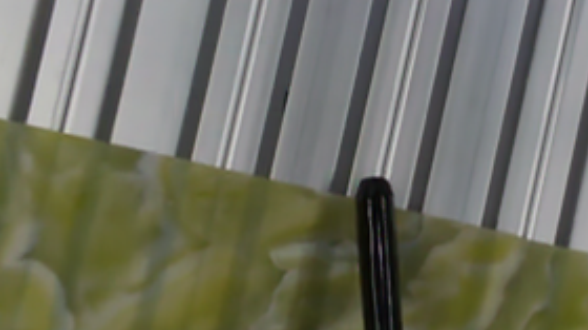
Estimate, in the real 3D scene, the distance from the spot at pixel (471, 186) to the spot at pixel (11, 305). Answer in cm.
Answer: About 24 cm apart.
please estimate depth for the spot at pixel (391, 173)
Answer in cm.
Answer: That's 49 cm.
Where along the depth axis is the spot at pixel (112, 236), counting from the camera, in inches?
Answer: I'd estimate 19 in.
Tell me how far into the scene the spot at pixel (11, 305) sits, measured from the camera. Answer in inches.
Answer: It's roughly 19 in from the lens.
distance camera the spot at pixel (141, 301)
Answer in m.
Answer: I'd estimate 0.48 m.
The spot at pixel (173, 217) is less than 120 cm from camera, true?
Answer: Yep.
